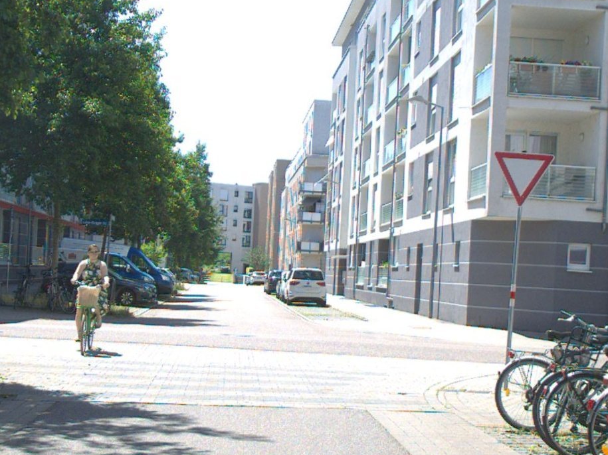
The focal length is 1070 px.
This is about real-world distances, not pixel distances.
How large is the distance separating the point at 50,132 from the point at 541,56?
15412 mm

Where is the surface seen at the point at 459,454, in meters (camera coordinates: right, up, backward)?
(1.33, -1.86, -9.21)

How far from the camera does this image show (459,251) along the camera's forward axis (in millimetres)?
35144

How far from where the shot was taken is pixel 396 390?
14.2 m

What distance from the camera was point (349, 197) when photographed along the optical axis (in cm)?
7174

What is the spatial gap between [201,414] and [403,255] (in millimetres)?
34653

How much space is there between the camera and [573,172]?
31.5m

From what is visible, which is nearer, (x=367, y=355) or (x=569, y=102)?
(x=367, y=355)

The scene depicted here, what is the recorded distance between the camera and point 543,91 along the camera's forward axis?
3158 cm

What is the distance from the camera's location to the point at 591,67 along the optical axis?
31.6 metres

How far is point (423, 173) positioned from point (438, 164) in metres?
3.72

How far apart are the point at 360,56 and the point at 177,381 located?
53.3 meters

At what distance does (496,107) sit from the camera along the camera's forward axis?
103ft

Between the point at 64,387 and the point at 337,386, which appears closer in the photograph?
the point at 64,387

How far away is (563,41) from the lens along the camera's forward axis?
3434 centimetres

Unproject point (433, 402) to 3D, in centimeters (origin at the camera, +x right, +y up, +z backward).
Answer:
(157, -203, -1302)

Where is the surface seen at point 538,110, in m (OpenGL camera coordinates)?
(6.82, 3.25, -31.67)

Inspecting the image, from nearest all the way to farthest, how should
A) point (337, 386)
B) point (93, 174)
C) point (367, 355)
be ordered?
1. point (337, 386)
2. point (367, 355)
3. point (93, 174)

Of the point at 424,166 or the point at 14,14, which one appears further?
the point at 424,166

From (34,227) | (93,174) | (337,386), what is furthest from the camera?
(34,227)

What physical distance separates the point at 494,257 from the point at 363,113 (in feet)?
99.7

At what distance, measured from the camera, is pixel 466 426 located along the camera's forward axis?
10952 millimetres

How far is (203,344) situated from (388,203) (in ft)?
110
